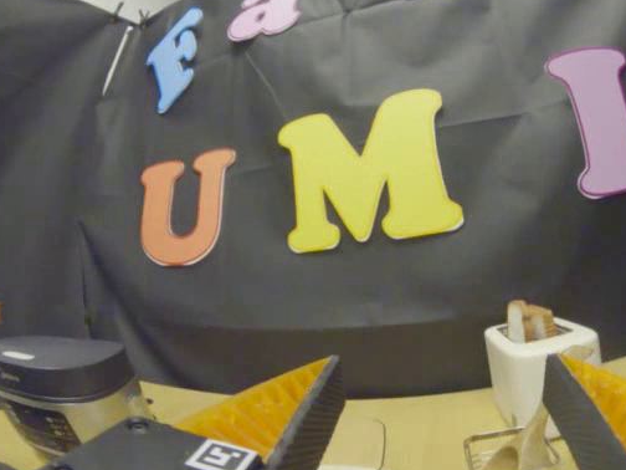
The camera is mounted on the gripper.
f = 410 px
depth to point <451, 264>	65.9cm
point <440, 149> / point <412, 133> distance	6.7cm
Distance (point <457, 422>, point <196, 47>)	129.2cm
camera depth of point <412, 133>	72.4cm
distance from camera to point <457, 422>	53.5cm
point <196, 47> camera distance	113.7cm
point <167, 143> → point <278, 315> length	65.1cm
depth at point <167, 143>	109.9cm
